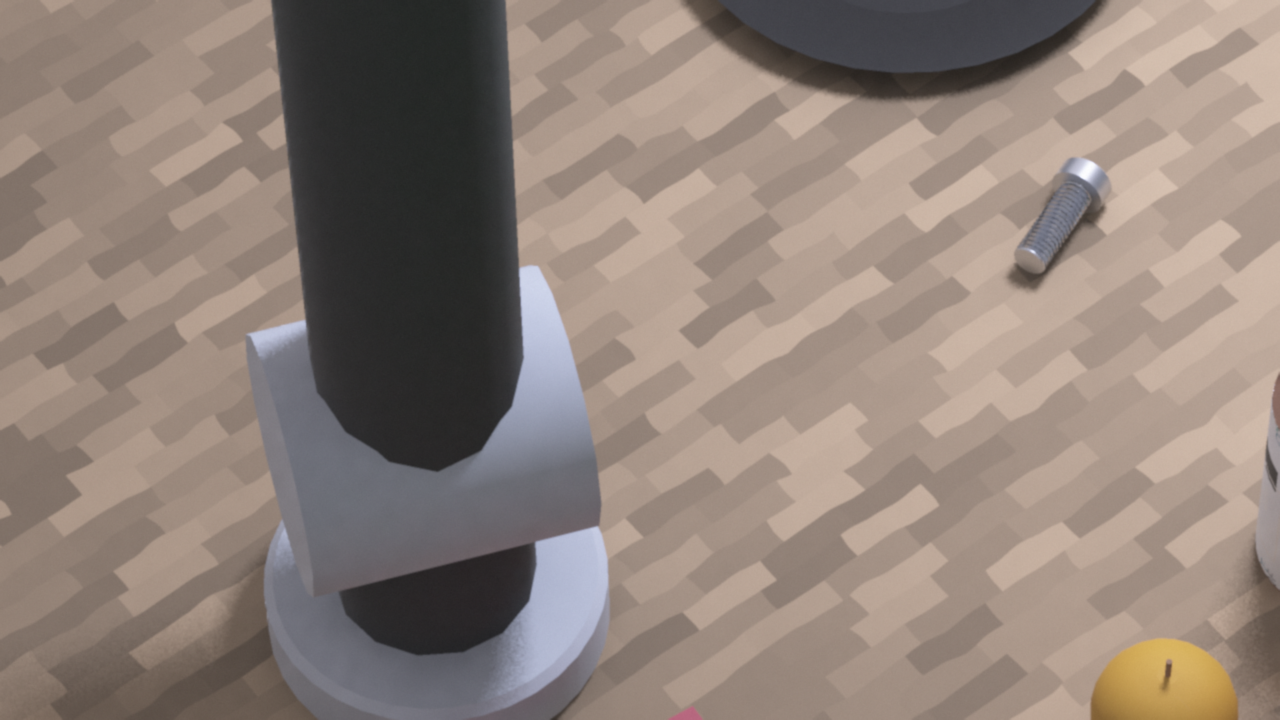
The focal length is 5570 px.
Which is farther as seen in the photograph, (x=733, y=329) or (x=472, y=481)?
(x=733, y=329)

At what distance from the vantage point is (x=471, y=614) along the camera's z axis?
2279 mm

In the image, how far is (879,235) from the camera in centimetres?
246.4

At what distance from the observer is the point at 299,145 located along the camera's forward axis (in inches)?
80.33

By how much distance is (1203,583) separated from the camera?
235.1cm

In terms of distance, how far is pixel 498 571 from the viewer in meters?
2.266

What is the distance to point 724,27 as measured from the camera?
2.536 meters

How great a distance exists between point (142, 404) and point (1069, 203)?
1.363 feet

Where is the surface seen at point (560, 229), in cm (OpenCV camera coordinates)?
(-3.5, -5.8, 247.0)

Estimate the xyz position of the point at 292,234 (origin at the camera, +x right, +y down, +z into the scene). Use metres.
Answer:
(-0.154, -0.056, 2.471)

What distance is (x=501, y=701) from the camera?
2284 millimetres

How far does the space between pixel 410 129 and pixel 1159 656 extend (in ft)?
1.459

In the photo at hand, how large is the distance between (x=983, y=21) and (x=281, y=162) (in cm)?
32.4

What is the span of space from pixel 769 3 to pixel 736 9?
17mm

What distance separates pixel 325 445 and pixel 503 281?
0.114m

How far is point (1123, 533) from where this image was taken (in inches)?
93.18

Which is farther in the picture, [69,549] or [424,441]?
[69,549]

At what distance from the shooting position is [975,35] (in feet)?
8.245

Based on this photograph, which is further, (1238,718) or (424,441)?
(1238,718)

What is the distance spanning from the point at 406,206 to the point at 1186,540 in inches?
18.62

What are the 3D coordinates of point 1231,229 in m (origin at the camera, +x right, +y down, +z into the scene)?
(0.261, -0.058, 2.461)
